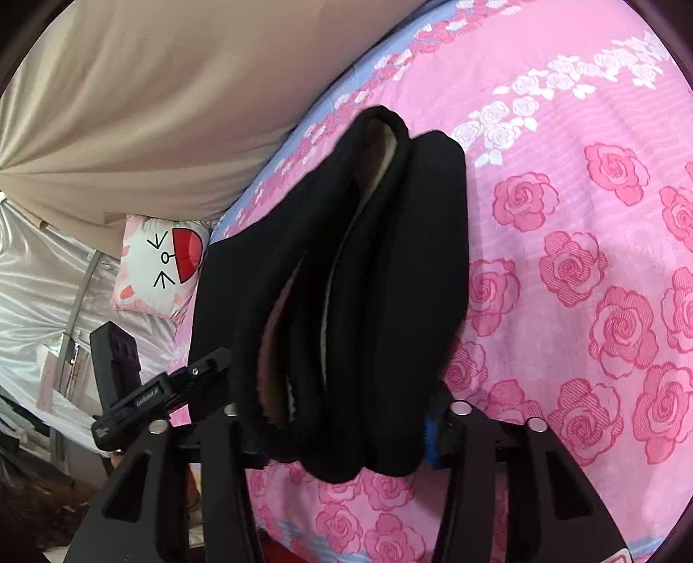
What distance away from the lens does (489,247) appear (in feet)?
0.366

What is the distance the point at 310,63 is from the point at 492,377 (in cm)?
49.8

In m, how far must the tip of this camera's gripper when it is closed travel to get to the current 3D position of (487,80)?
0.233

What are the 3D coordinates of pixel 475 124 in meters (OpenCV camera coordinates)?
(0.086, -0.113, 0.143)

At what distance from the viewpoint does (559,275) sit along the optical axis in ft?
0.274

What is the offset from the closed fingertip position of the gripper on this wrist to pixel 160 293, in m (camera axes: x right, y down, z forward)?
(-0.617, -0.024, 0.587)

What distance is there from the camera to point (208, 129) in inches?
16.15

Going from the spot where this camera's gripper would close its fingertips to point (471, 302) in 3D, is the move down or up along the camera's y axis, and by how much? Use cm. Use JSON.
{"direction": "up", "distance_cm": 3.1}

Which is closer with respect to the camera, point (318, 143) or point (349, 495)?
point (349, 495)

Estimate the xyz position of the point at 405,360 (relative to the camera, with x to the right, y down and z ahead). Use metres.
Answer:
(0.021, 0.026, 0.096)

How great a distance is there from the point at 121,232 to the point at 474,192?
1.024 meters

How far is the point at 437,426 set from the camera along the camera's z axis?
0.076 metres

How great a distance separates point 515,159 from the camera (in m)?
0.114

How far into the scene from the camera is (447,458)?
0.215 ft

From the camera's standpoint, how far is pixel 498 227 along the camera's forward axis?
11.1 centimetres

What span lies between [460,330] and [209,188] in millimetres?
728

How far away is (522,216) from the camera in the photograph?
0.339ft

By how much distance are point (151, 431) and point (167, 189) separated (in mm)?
744

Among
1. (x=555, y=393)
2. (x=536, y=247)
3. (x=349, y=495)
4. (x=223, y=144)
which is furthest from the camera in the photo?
(x=223, y=144)

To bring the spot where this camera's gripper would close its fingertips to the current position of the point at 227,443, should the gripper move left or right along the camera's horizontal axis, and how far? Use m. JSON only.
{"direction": "left", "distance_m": 0.037}

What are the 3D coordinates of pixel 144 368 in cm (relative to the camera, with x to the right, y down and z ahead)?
(-75.4, 28.7, 74.2)

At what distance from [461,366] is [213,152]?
0.630m

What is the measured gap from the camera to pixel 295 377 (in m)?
0.086

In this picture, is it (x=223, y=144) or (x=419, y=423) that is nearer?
(x=419, y=423)

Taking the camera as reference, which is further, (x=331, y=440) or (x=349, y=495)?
(x=349, y=495)

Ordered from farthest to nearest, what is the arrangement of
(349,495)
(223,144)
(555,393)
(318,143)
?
(223,144) > (318,143) > (349,495) > (555,393)

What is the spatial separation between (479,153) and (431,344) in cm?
11.9
